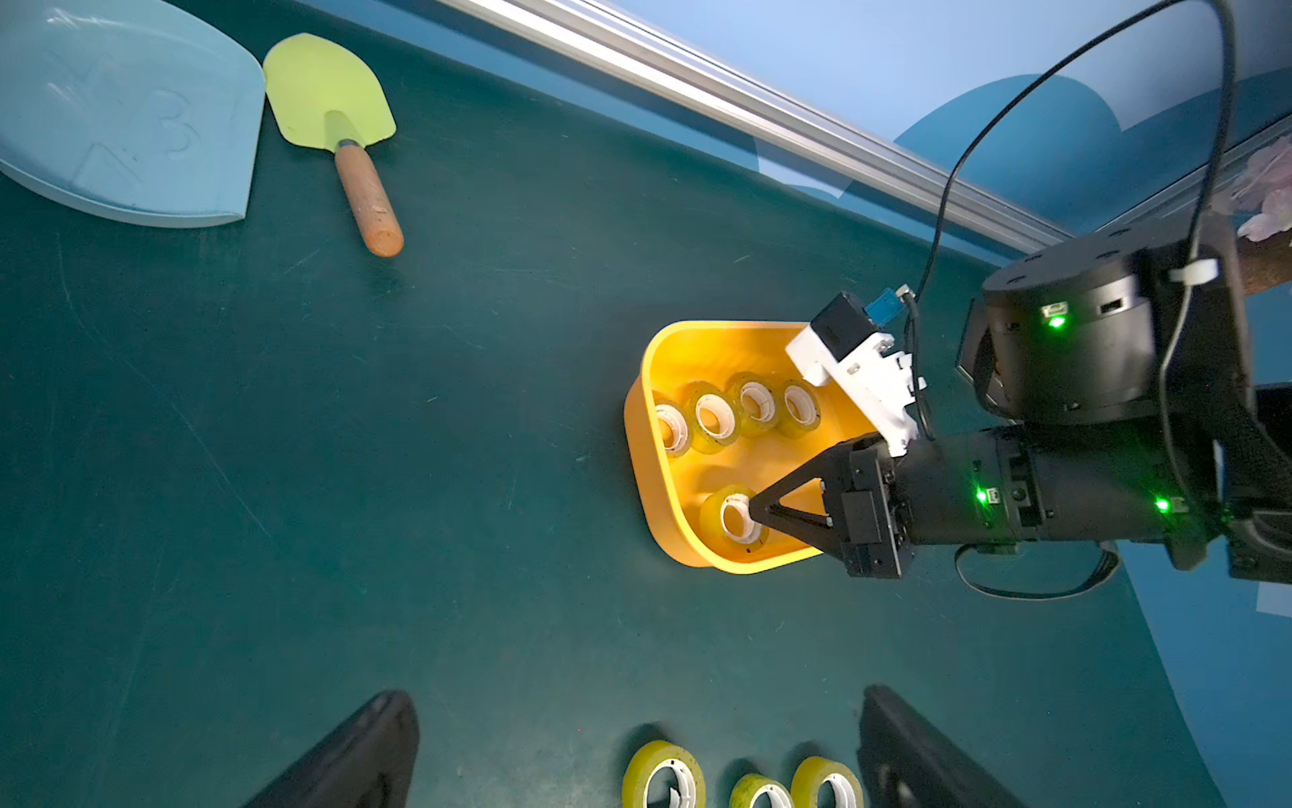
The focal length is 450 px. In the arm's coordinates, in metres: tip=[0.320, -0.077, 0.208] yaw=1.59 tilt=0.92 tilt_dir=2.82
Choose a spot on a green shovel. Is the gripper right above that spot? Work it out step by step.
Green shovel: pixel (328, 91)
Spot straight below the gripper: (503, 645)
Offset right in the image ≈ -0.156 m
Offset up in the image ≈ 0.333 m
Image right, in the arm's axes = (cos(yaw), sin(yaw)) = (cos(1.59), sin(1.59)) = (-0.019, 1.000)
Image up, in the arm's axes = (-sin(yaw), cos(yaw)) = (-1.000, -0.019)
Move = offset right · image right + offset up · image up = -0.156 · (-0.019, 1.000) + 0.333 · (-1.000, -0.019) = (-0.330, -0.162) m
Target = tip + move = (0.320, -0.077) + (-0.330, -0.162) = (-0.010, -0.239) m
Length of the move = √((-0.330)² + (-0.162)²) = 0.368 m
Lined up (within 0.02 m)? 0.368 ≥ 0.02, so no
